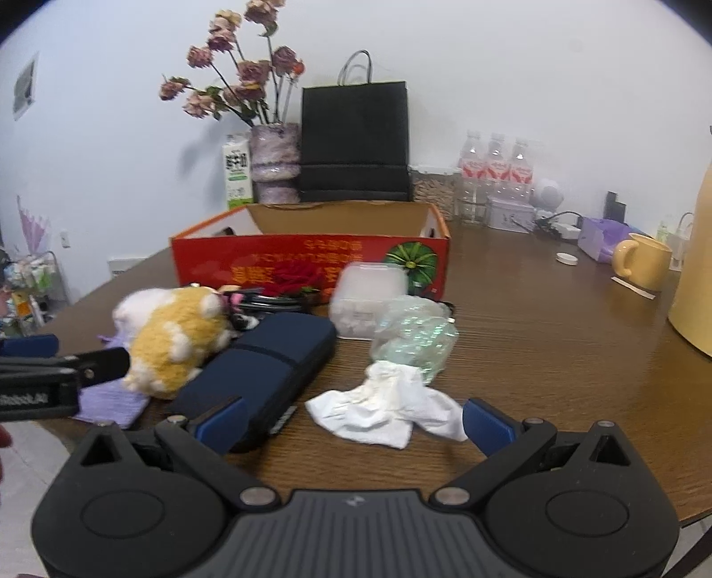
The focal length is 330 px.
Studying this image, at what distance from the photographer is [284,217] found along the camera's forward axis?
1.790ft

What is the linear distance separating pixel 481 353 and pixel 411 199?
1.759ft

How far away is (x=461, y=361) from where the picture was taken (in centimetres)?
25.5

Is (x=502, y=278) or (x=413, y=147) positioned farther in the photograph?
(x=413, y=147)

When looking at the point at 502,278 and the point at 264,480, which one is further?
the point at 502,278

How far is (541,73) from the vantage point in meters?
0.554

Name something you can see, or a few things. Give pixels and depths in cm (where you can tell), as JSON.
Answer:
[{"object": "milk carton", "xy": [236, 174], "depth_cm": 76.2}, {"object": "clutter", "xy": [27, 285]}]

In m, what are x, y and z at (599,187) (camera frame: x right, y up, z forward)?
(0.648, 0.357, 0.656)

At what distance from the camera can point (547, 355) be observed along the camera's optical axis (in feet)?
0.842

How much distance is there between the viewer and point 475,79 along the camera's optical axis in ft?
2.010

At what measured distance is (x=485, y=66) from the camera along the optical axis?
58.7cm

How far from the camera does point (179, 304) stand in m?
0.228

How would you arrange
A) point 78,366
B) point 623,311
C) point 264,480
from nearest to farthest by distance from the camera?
1. point 78,366
2. point 264,480
3. point 623,311

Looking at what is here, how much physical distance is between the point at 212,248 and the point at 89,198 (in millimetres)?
1247

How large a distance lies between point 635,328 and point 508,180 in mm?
518

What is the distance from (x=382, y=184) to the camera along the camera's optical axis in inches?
27.28

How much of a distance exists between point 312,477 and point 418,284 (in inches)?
9.05

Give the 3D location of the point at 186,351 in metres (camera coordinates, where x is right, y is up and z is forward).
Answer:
(-0.117, -0.021, 0.205)
